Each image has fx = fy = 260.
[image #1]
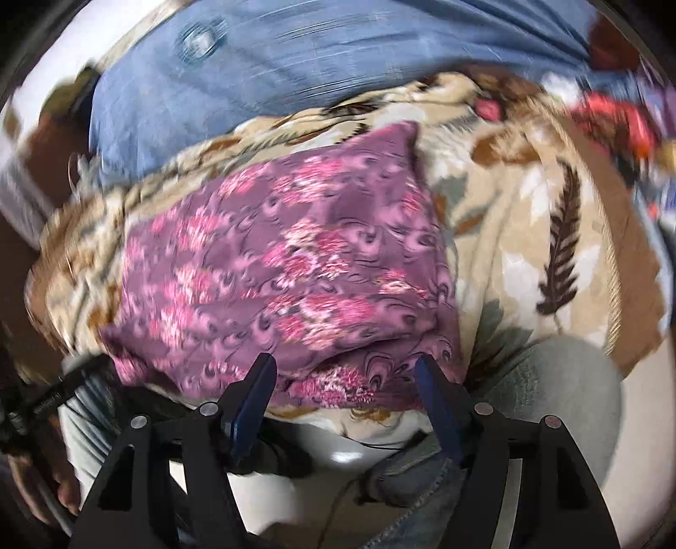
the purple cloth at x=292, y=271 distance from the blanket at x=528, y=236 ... 0.234 meters
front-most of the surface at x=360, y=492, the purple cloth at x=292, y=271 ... the purple cloth at x=292, y=271
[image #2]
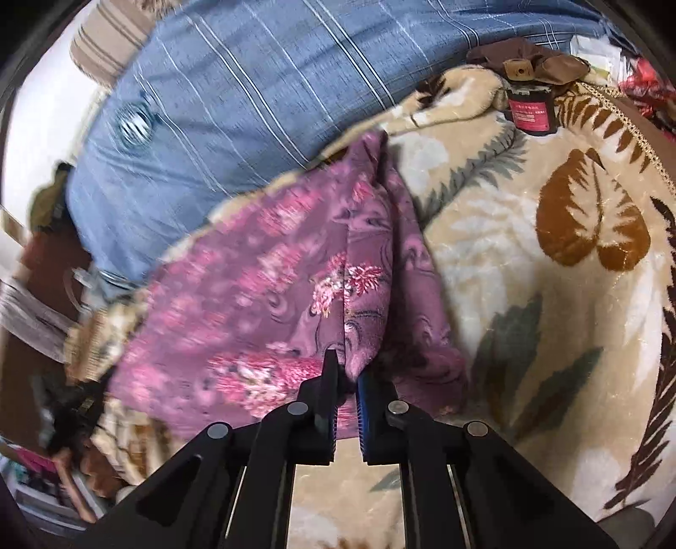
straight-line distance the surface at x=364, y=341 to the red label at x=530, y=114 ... 0.294 meters
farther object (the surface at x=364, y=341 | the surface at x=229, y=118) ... the surface at x=229, y=118
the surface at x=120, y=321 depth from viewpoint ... 0.447 meters
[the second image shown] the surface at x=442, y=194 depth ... 0.207 meters
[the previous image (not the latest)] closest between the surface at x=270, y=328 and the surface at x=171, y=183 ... the surface at x=270, y=328
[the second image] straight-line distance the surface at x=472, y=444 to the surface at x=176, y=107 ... 0.538 meters
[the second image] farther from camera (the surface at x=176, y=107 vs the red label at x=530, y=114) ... the surface at x=176, y=107
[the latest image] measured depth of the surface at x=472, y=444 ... 0.061 meters
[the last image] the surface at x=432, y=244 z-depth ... 0.166 meters
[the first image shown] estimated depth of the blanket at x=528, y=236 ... 0.205 meters
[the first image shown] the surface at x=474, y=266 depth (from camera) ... 0.211 meters
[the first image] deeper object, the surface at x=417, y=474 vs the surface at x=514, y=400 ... the surface at x=417, y=474
